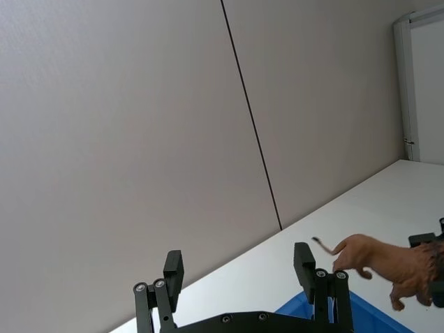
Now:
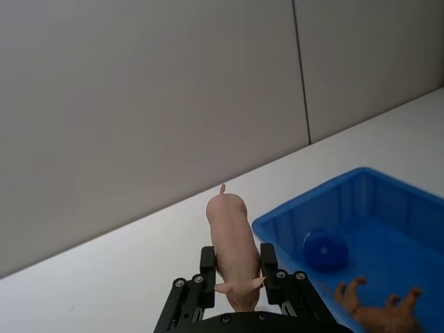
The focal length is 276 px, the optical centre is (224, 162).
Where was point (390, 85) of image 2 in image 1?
[352, 162]
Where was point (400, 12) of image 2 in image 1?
[349, 100]
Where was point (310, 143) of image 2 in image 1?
[281, 228]
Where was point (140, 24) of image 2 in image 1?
[99, 143]
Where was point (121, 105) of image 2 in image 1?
[80, 222]
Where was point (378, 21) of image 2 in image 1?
[330, 109]
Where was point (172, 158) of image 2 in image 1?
[137, 266]
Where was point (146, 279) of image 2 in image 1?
out of view
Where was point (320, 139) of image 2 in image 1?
[291, 222]
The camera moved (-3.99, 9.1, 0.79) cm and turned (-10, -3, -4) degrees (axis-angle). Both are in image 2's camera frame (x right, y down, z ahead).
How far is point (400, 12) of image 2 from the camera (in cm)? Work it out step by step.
Same point in image 1: (349, 100)
Lens distortion: small
With the camera's turn undone = (349, 100) rotated by (10, 3, 4) degrees = (381, 55)
Parallax in y = 55 - 12 = 43 px
Pixels from centre = 55 - 162 = -107 px
Depth = (focal length × move down - pixels from centre × move ahead) / parallax = (276 × 9.1 - (-107) × 0.79) / 43 = (2511.6 - (-84.53)) / 43 = 2596.13 / 43 = 60.4 cm
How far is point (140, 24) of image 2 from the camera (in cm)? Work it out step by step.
Same point in image 1: (99, 143)
Lens distortion: small
With the camera's turn undone = (99, 143) rotated by (10, 3, 4) degrees = (116, 86)
Parallax in y = 86 - 24 = 62 px
Pixels from centre = 86 - 162 = -76 px
Depth = (focal length × move down - pixels from centre × move ahead) / parallax = (276 × 9.1 - (-76) × 0.79) / 62 = (2511.6 - (-60.04)) / 62 = 2571.64 / 62 = 41.5 cm
